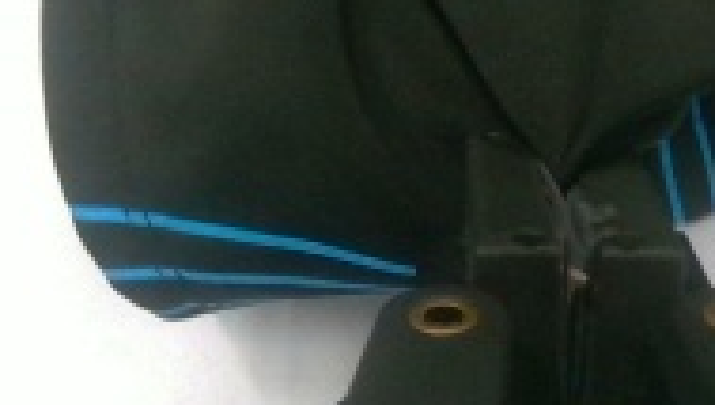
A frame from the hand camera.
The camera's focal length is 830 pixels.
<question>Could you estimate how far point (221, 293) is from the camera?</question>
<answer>5.1 inches.</answer>
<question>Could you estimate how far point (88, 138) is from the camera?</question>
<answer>5.0 inches.</answer>
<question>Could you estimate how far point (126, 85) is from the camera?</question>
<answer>5.1 inches.</answer>
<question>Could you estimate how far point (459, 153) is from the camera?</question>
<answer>5.0 inches.</answer>
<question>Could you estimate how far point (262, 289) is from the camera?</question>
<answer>5.1 inches.</answer>
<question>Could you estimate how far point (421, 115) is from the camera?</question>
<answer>5.0 inches.</answer>
